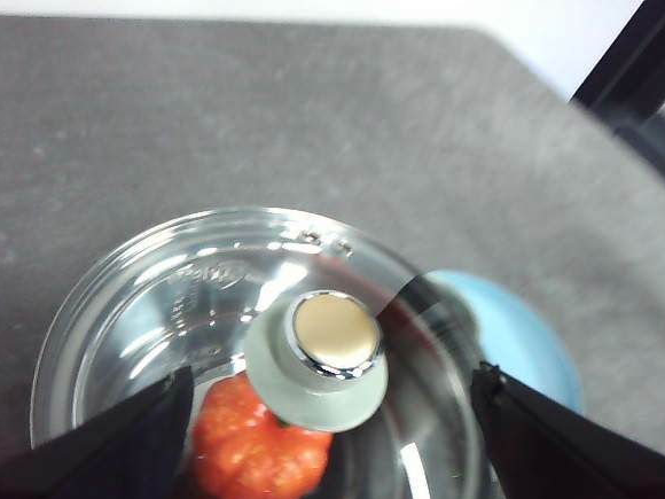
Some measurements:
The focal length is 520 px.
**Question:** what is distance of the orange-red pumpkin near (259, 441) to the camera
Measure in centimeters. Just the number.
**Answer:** 26.8

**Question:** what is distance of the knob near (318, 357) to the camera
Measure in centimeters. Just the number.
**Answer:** 21.6

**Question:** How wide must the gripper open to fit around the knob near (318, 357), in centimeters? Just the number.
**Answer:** 4.3

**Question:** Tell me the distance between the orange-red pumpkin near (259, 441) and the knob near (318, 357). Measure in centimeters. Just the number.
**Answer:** 8.0

